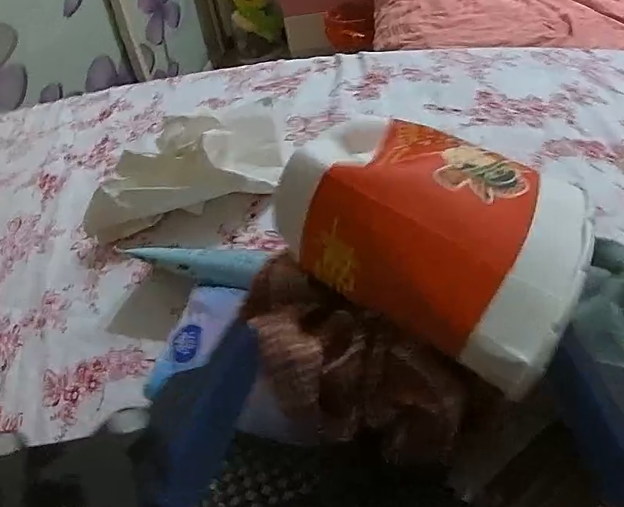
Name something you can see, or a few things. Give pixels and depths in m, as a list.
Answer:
- tipped orange-and-white paper cup [438, 247]: 0.107 m
- brown knitted wad [359, 367]: 0.116 m

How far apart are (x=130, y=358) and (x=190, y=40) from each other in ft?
6.781

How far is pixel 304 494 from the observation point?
13.1cm

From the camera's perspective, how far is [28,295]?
237 mm

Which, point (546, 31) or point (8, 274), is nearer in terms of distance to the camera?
point (8, 274)

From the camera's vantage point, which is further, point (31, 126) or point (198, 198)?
point (31, 126)

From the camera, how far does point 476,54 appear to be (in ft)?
1.055

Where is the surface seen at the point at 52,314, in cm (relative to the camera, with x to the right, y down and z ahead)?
(-14.0, 3.5, 22.4)

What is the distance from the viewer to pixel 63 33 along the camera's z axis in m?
1.150

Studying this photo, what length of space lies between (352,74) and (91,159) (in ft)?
0.677

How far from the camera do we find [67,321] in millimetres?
218

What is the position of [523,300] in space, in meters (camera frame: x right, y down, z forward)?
(0.048, 0.012, 0.100)

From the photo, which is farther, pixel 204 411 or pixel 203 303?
pixel 203 303

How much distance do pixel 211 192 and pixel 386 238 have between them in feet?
0.476

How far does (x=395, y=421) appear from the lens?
4.49 inches

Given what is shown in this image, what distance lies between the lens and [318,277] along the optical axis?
12.8 cm

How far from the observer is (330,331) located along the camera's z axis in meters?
0.124

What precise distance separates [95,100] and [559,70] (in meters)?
0.407
